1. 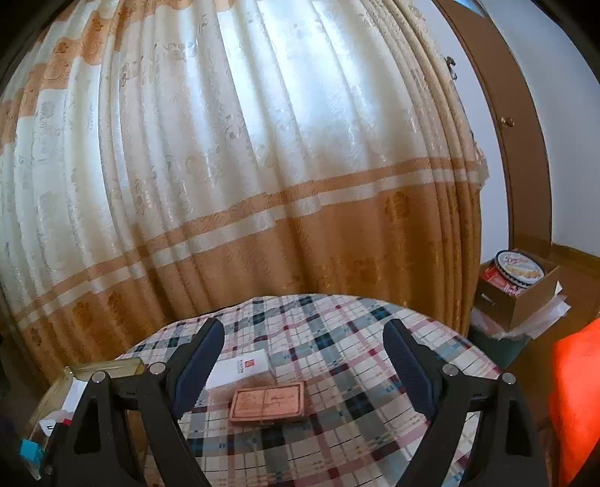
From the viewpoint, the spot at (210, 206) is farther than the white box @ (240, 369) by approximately 20 cm.
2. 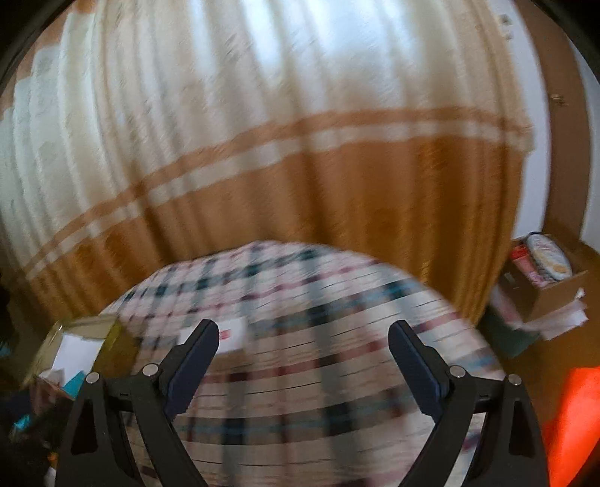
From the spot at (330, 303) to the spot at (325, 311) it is 1 cm.
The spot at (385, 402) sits 13 cm from the camera.
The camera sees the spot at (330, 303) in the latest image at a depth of 23 cm.
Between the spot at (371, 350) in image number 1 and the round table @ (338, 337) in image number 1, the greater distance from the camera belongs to the round table @ (338, 337) in image number 1.
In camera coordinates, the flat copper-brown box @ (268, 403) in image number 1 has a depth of 18 cm.
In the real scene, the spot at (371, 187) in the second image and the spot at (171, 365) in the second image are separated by 48 cm, point to point.
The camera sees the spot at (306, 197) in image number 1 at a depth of 45 cm.
